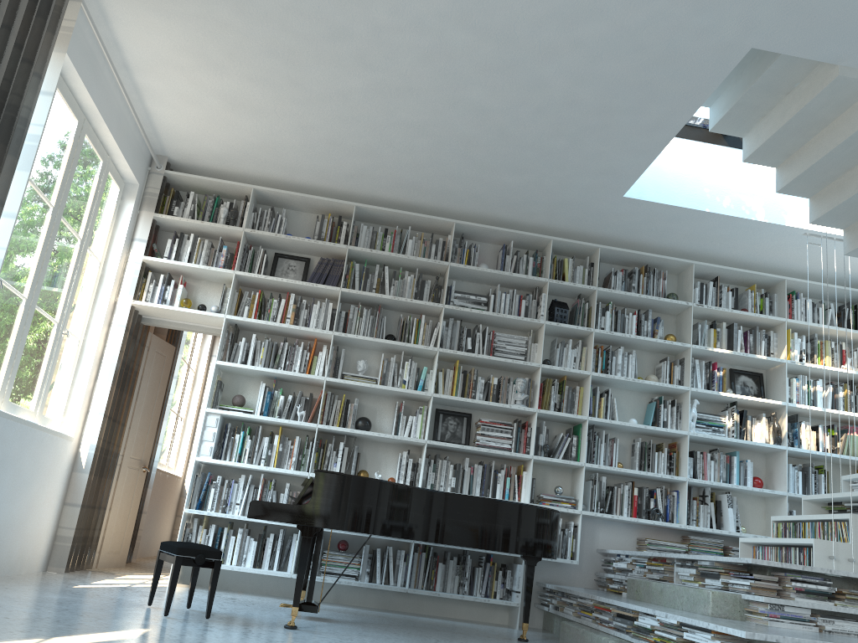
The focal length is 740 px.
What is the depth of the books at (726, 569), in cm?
423.8
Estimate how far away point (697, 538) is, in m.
5.973
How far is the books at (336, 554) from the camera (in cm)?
561.0
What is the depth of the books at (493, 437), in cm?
597.3
